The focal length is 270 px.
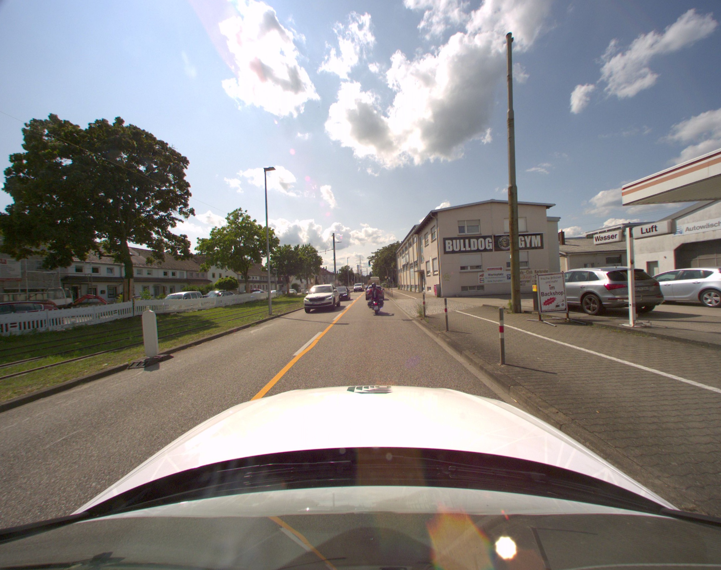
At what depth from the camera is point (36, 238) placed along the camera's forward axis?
13399 mm

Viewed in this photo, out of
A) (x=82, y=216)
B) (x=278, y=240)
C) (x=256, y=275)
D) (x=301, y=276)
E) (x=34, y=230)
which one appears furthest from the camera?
(x=256, y=275)

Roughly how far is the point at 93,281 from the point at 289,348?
3888 cm

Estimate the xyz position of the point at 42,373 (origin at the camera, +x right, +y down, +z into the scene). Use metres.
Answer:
(-6.88, 1.90, 5.75)

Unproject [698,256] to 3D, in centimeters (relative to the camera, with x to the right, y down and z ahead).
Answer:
(2357, -189, 1912)

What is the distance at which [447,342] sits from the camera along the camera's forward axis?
22.4ft

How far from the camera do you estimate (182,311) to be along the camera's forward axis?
2087 centimetres

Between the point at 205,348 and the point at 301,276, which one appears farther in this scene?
the point at 301,276

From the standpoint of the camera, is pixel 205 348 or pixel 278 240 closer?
pixel 205 348

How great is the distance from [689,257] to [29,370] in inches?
1353

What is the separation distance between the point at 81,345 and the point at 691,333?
16747 millimetres

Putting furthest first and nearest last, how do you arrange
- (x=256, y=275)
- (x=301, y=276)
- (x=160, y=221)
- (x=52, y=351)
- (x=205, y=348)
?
1. (x=256, y=275)
2. (x=301, y=276)
3. (x=160, y=221)
4. (x=52, y=351)
5. (x=205, y=348)

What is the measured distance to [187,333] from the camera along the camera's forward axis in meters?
10.6

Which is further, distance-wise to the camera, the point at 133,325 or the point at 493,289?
the point at 493,289

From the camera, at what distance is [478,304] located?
16.2 m

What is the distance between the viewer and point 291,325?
11116 millimetres

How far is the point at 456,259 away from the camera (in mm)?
23490

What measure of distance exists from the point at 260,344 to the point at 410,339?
13.5 feet

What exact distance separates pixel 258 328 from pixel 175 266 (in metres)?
45.9

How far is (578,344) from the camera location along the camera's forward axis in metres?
5.53

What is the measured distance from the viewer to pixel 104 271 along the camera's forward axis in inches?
1323

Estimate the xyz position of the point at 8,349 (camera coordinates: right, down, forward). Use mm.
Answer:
(-11905, 2177, 8998)

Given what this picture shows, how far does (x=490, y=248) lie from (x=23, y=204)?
3053 cm
